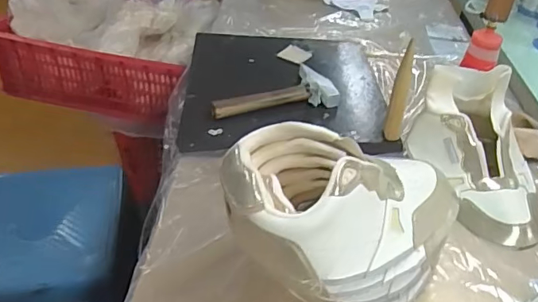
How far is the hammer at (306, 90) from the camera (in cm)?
72.5
